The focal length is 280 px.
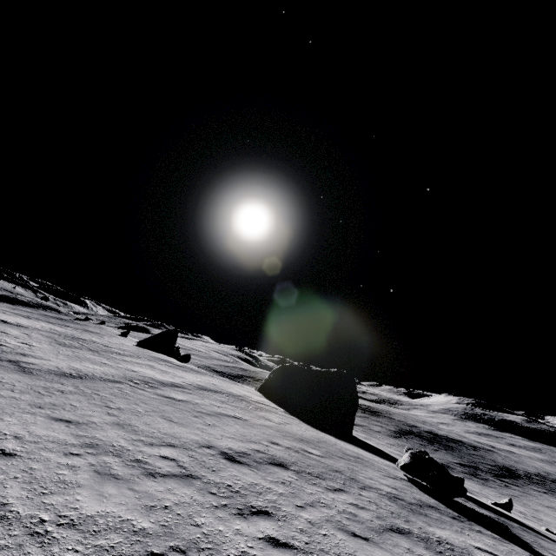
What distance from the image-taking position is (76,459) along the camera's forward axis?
6.69 metres

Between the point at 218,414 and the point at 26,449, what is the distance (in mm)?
9673

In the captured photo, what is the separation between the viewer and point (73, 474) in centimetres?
596

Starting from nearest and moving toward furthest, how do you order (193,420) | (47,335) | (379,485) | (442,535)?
(442,535) → (379,485) → (193,420) → (47,335)

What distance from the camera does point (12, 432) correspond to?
23.8 feet

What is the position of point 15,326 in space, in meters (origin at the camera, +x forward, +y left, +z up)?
(32.28, 30.52, -5.60)

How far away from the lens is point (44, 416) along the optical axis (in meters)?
8.88

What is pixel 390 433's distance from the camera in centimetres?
5988

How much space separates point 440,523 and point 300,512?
5476 millimetres

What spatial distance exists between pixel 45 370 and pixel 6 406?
25.4 ft

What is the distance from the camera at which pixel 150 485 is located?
6.34m

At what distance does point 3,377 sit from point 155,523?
1215cm

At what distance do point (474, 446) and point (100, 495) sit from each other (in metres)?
96.1

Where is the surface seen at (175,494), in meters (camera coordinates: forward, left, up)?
(6.19, 2.29, -4.83)

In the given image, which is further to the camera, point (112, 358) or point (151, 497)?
point (112, 358)

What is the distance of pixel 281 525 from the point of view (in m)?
6.04

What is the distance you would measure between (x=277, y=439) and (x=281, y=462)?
3.20m

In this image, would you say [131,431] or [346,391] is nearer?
[131,431]

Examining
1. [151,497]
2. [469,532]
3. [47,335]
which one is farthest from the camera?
[47,335]

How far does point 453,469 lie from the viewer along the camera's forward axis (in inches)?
1817

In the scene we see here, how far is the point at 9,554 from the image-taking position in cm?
367

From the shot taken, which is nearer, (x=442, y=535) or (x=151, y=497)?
(x=151, y=497)

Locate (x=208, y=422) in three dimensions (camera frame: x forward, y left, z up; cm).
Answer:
(1314, 326, -684)
